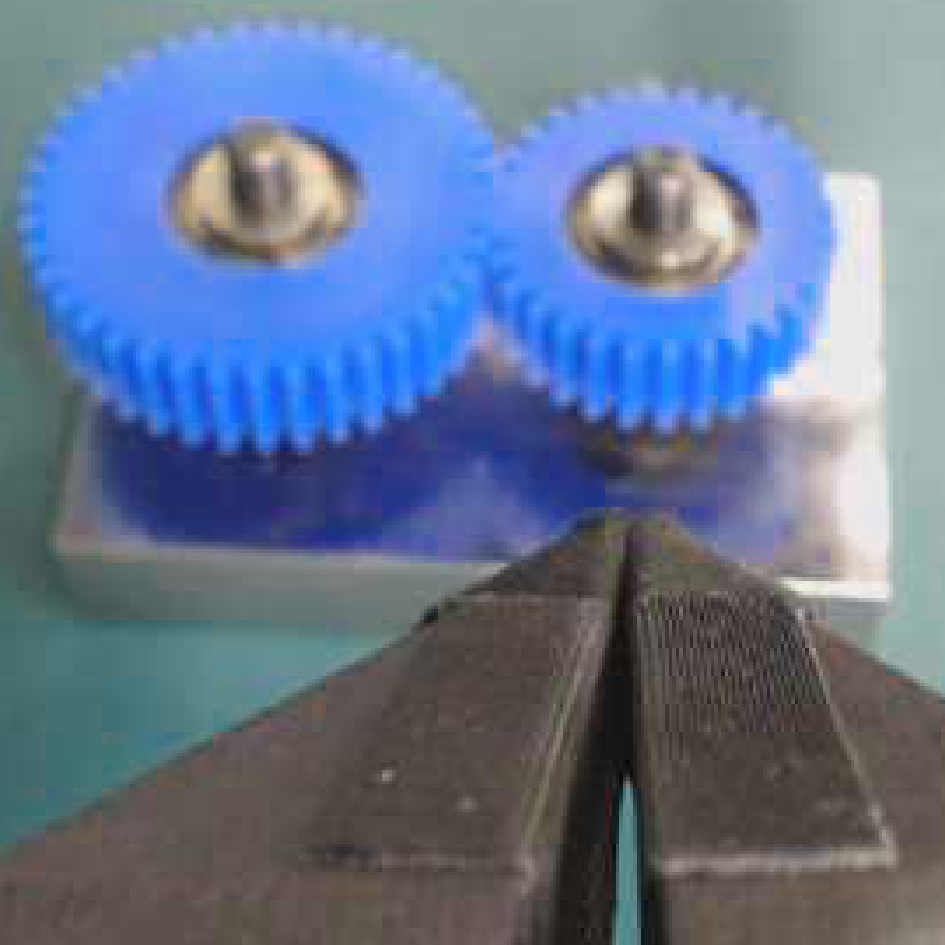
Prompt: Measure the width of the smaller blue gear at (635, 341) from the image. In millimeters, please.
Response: 58 millimeters

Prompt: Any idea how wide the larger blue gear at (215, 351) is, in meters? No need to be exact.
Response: 0.08 meters

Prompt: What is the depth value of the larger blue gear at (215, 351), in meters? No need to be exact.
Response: 0.36 meters

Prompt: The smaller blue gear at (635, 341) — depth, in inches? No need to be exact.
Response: 15 inches

